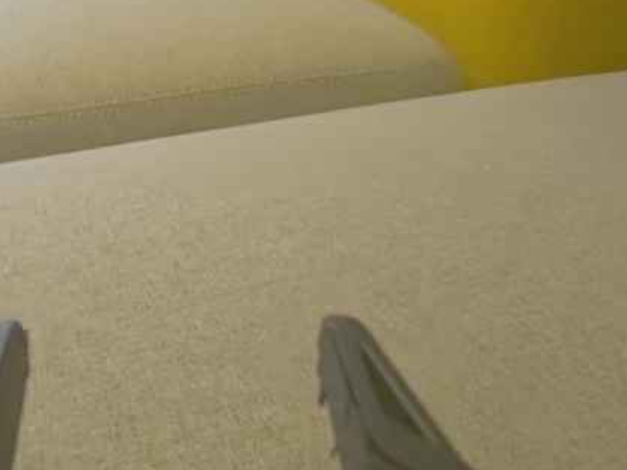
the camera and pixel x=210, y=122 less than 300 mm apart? no
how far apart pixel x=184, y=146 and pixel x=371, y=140 It's about 103 mm.
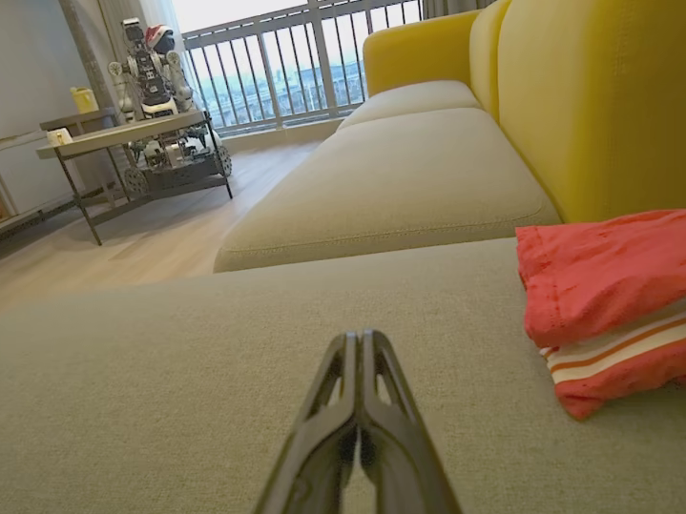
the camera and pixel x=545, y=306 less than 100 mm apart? no
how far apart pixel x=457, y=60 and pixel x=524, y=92 It's about 1889 mm.
